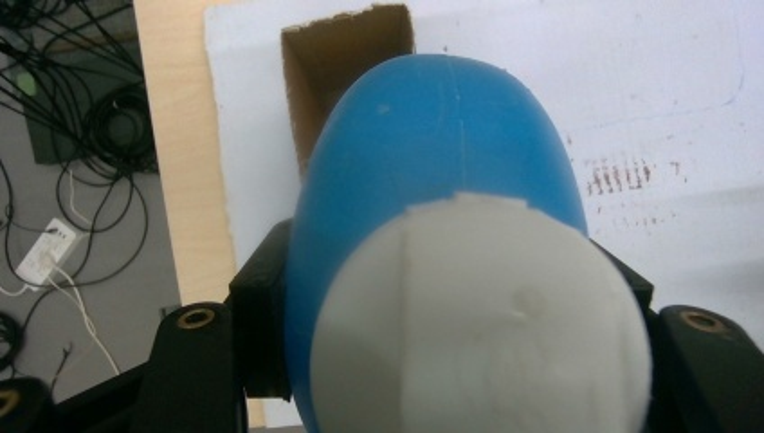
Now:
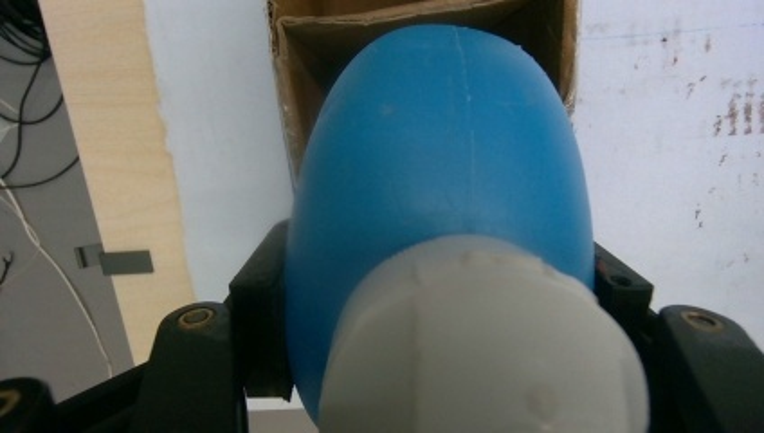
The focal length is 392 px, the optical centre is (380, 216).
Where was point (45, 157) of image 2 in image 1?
[108, 258]
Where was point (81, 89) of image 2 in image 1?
[177, 199]
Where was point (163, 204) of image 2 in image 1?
[224, 270]
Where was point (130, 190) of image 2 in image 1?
[203, 262]
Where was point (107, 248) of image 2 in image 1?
[184, 304]
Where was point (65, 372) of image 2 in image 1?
out of view
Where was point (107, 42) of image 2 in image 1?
[195, 170]
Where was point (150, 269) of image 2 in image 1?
hidden
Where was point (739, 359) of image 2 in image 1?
on the gripper
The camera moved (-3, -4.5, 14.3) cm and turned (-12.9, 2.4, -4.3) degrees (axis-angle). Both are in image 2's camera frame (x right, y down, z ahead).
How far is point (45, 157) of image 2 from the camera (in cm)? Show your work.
In image 1: (108, 258)
Lens distortion: small
Corrected for the turn = (108, 258) rotated by (12.9, -2.4, 4.3) degrees = (82, 147)
Disparity in x = 82 - 45 = 37 px
Pixels from centre = 82 - 380 = -298 px
Depth = (focal length × move right - pixels from centre × move ahead) / disparity = (392 × (-3) - (-298) × 14.3) / 37 = (-1176 - (-4261.4)) / 37 = 3085.4 / 37 = 83.4 cm
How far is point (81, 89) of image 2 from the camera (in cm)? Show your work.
In image 1: (177, 199)
Lens distortion: small
Corrected for the turn = (177, 199) rotated by (12.9, -2.4, 4.3) degrees = (152, 90)
Disparity in x = 152 - 81 = 71 px
Pixels from centre = 152 - 380 = -228 px
Depth = (focal length × move right - pixels from centre × move ahead) / disparity = (392 × (-3) - (-228) × 14.3) / 71 = (-1176 - (-3260.4)) / 71 = 2084.4 / 71 = 29.4 cm
